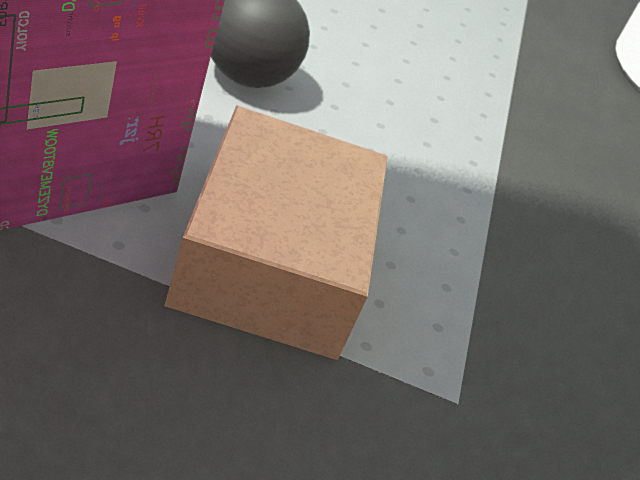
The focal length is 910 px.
1. Guess how far pixel (545,46) is from the lens.
[A] 35 inches
[B] 18 inches
[C] 5 inches
[D] 10 inches
B
2. Please estimate how far pixel (87,200) lies from the ball at (261,41).
[A] 2 inches
[B] 8 inches
[C] 4 inches
[D] 17 inches
C
3. camera to pixel (215,26) distance pls
[A] 10 inches
[B] 6 inches
A
